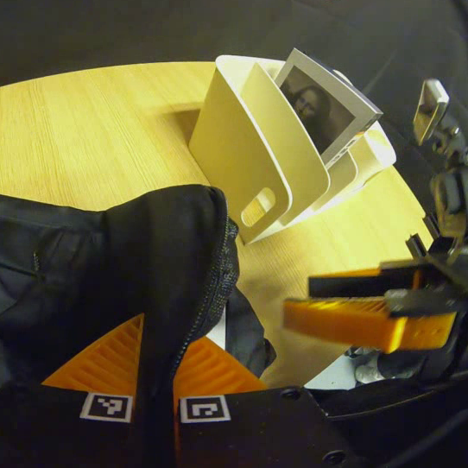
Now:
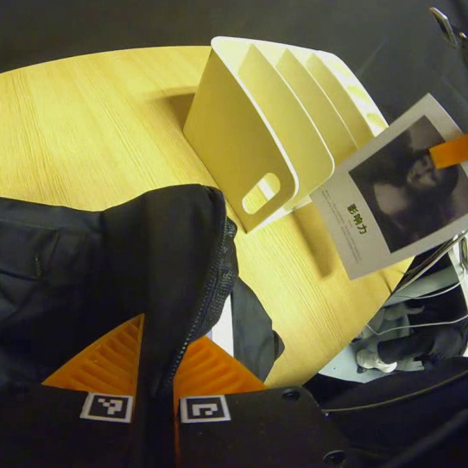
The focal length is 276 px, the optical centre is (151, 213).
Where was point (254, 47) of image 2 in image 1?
[258, 65]
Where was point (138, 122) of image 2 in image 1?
[146, 135]
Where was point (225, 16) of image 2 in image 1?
[235, 33]
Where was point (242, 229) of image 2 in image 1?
[240, 238]
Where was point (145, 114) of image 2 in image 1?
[153, 128]
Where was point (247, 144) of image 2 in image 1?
[245, 159]
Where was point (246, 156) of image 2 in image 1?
[245, 171]
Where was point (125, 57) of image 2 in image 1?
[137, 71]
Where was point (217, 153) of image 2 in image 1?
[218, 168]
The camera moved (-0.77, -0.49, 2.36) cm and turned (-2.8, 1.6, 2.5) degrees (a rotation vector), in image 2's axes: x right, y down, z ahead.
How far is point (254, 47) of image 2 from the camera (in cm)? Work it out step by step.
Match in image 1: (258, 65)
Lens distortion: too large to triangulate
Estimated depth ≈ 32.1 cm
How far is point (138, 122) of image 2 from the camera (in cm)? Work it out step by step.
Match in image 1: (146, 135)
Lens distortion: too large to triangulate
Estimated depth ≈ 45.2 cm
